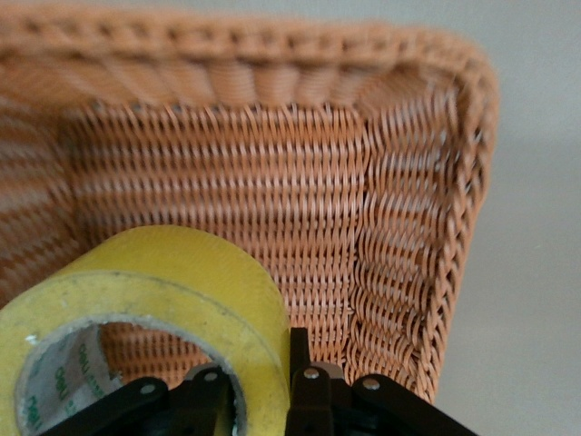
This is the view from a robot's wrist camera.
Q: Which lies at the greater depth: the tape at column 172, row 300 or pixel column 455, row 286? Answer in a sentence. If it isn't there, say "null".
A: Pixel column 455, row 286 is deeper.
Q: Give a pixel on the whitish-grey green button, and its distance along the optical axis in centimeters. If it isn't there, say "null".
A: null
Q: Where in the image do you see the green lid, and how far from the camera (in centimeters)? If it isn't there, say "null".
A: null
